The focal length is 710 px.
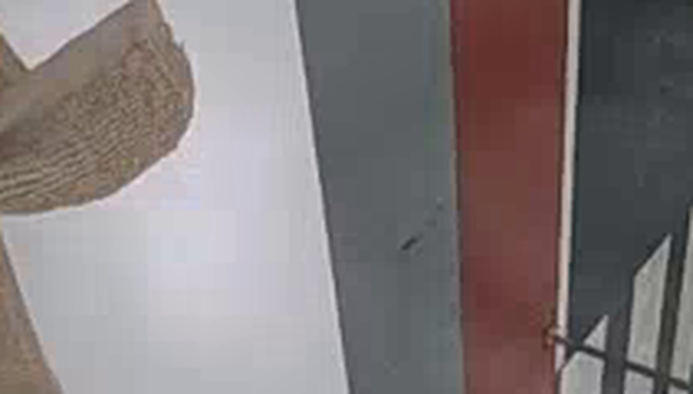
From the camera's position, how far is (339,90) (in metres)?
1.910

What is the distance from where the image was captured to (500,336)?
9.981 feet

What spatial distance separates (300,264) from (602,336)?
12.460 ft

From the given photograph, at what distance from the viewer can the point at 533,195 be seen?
3.007m

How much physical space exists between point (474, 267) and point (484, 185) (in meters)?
0.310

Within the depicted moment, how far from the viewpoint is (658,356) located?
5.058 m

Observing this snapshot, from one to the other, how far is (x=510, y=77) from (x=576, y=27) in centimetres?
52.7

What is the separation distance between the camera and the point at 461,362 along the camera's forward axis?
2825mm

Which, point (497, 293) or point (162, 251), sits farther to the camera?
point (497, 293)

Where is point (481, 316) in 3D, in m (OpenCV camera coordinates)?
(0.495, 0.456, 2.861)

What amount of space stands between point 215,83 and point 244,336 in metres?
0.198

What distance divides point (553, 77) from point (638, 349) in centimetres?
241.1

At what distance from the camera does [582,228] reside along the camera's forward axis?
11.472 ft

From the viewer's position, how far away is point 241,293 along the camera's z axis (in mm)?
523

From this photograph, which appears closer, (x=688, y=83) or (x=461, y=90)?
(x=461, y=90)

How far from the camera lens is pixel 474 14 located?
2.358m

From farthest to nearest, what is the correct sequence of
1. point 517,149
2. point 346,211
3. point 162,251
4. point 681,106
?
1. point 681,106
2. point 517,149
3. point 346,211
4. point 162,251

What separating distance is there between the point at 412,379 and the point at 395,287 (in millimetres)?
411

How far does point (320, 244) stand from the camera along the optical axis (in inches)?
23.10

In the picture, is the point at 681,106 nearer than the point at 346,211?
No

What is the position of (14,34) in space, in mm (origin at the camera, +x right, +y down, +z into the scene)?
(-169, -84, 339)

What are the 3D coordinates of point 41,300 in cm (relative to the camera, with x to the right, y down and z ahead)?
(-17.5, 6.0, 38.7)

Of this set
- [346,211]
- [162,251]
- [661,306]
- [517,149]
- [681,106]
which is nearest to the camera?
[162,251]
